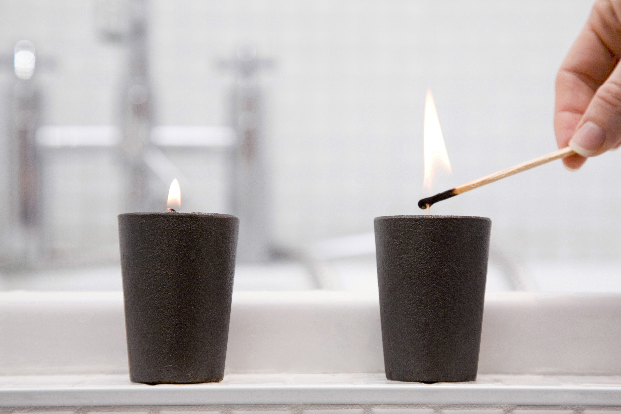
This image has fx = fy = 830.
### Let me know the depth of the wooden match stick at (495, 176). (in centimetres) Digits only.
30.7

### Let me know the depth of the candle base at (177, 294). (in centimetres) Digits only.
28.9

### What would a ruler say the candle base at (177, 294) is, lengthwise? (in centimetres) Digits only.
6.0

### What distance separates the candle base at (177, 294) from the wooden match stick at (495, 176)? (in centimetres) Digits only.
12.3

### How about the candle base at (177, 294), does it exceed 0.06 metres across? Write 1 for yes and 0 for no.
0

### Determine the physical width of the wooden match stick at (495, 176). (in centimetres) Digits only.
0.2

